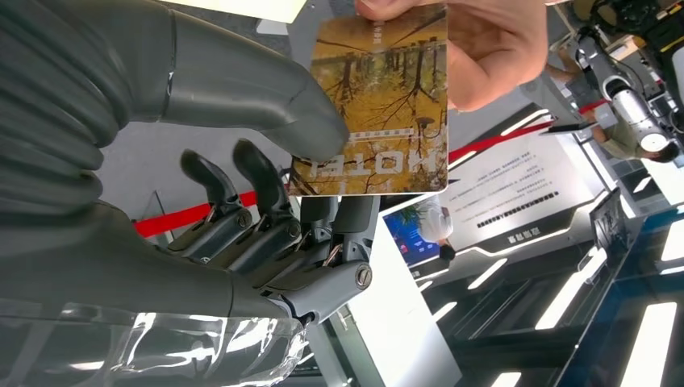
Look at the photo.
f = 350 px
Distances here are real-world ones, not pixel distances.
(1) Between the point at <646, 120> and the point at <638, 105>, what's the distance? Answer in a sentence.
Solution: The distance from the point at <646, 120> to the point at <638, 105> is 0.08 metres.
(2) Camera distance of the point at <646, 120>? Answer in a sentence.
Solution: The estimated depth of the point at <646, 120> from the camera is 1.53 metres.
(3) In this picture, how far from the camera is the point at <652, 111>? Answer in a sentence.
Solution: Relative to the camera, the point at <652, 111> sits at a depth of 1.52 metres.
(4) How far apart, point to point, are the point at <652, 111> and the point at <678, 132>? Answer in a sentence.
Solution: Between the point at <652, 111> and the point at <678, 132>, the distance is 0.14 metres.
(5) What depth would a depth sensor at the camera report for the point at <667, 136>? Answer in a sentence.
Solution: The image puts the point at <667, 136> at a depth of 1.51 metres.
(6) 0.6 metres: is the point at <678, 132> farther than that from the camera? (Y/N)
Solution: Y
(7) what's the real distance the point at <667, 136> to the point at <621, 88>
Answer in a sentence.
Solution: Going straight from the point at <667, 136> to the point at <621, 88> covers 0.28 metres.
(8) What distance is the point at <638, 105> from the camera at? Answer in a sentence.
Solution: Measured from the camera, the point at <638, 105> is 1.53 metres away.
